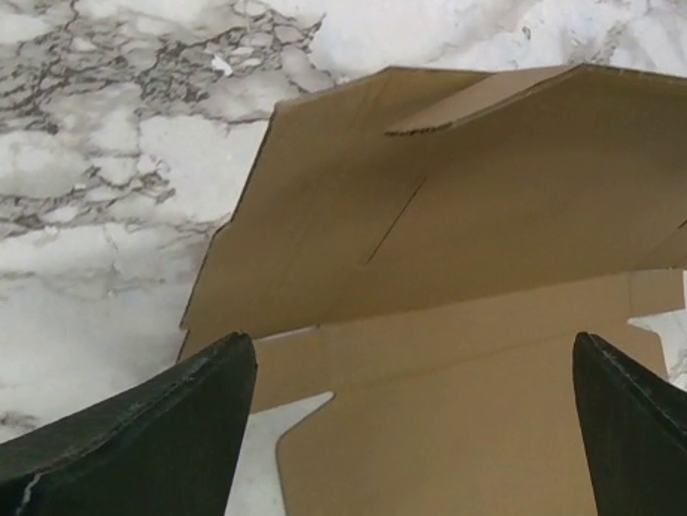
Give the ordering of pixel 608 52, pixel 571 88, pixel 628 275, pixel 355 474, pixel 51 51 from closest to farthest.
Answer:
pixel 571 88 → pixel 51 51 → pixel 355 474 → pixel 628 275 → pixel 608 52

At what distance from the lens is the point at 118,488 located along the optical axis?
3.56 inches

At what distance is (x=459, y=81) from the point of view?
164mm

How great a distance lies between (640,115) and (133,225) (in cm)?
17.6

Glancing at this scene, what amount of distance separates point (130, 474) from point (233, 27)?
218mm

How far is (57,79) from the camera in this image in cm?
23.8

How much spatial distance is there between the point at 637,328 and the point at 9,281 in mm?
310

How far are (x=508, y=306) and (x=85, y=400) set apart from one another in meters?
0.19

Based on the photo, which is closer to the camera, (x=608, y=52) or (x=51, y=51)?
(x=51, y=51)

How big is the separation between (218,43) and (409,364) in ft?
0.50

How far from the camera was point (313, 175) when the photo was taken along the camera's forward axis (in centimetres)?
17.1

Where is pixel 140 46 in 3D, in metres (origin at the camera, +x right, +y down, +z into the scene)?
(-0.074, -0.078, 0.254)

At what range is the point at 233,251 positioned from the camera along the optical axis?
19.1 centimetres

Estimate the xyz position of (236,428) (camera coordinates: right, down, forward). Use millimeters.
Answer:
(-22, 36, 139)

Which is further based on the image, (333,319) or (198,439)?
(333,319)

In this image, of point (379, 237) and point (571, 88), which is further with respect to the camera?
point (379, 237)

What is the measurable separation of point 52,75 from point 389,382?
0.554ft

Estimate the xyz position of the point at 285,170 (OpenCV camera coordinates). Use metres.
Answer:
(-0.014, -0.022, 0.166)

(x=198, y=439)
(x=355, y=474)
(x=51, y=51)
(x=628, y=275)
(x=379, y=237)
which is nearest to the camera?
(x=198, y=439)

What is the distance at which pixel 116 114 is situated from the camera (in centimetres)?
24.5

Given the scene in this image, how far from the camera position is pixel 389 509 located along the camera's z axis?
0.864 ft

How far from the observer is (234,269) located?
0.20m

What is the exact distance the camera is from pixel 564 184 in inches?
8.72
